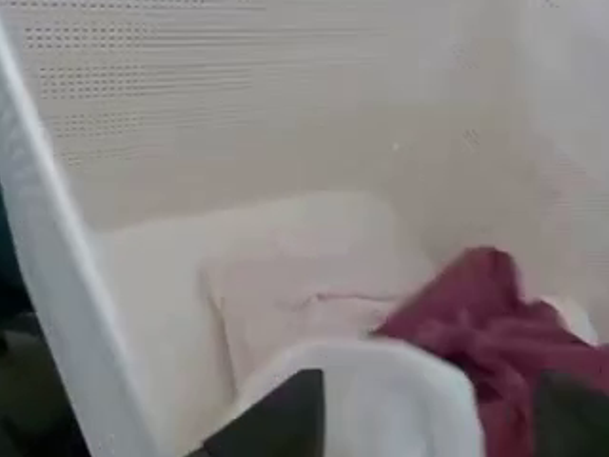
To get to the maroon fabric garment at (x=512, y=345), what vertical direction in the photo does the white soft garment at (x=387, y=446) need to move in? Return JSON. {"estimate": "up"}
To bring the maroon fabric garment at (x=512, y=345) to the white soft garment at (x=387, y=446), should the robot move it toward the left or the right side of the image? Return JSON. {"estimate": "left"}
